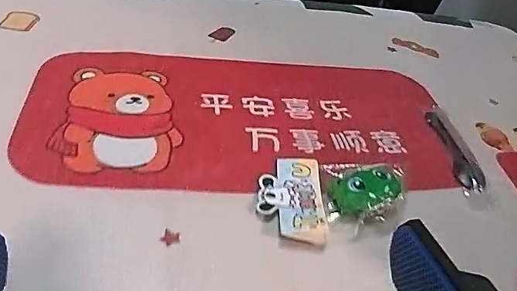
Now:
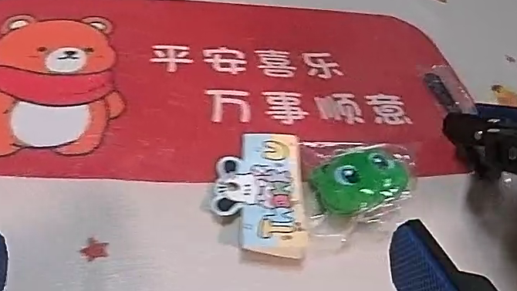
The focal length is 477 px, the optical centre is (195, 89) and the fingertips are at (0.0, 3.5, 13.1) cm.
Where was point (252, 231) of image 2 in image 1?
[287, 224]
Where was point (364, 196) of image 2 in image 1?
[369, 198]
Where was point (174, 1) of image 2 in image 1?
[214, 60]
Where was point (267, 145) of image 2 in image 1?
[295, 167]
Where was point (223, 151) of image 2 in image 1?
[262, 171]
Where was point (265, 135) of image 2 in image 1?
[293, 160]
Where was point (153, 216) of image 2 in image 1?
[212, 215]
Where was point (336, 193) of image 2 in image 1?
[348, 197]
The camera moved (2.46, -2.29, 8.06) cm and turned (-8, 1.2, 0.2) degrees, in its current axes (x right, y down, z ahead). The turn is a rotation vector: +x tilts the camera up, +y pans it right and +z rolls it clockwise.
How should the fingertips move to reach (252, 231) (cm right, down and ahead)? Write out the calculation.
Match in image 1: (287, 224)
Lens distortion: small
Without the rotation = (287, 224) rotated by (8, -1.2, -0.2) degrees = (275, 154)
Disparity in y = 154 − 231 = -77 px
Pixels from centre = 154 − 89 = 65 px
Depth = (focal length × move down − pixels from centre × move ahead) ÷ disparity = (477 × (-2.29) − 65 × 8.06) ÷ (-77) = (-1092.33 − 523.9) ÷ (-77) = -1616.23 ÷ (-77) = 21.0 cm
Right of the camera ≈ 2.6 cm
Down from the camera ≈ 6.5 cm
Offset = (right, down, depth) − fingertips = (2.6, 6.5, 21.0) − (0.0, 3.5, 13.1) = (2.6, 3.0, 7.9) cm
Between the fingers? no
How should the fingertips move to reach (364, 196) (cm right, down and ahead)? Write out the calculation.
Match in image 1: (369, 198)
Lens distortion: large, but it has little effect on this depth
Without the rotation = (369, 198) rotated by (8, -1.2, -0.2) degrees = (354, 129)
Disparity in y = 129 − 196 = -67 px
Pixels from centre = 129 − 89 = 40 px
Depth = (focal length × move down − pixels from centre × move ahead) ÷ disparity = (477 × (-2.29) − 40 × 8.06) ÷ (-67) = (-1092.33 − 322.4) ÷ (-67) = -1414.73 ÷ (-67) = 21.1 cm
Right of the camera ≈ 8.0 cm
Down from the camera ≈ 5.0 cm
Offset = (right, down, depth) − fingertips = (8.0, 5.0, 21.1) − (0.0, 3.5, 13.1) = (8.0, 1.5, 8.0) cm
Between the fingers? no
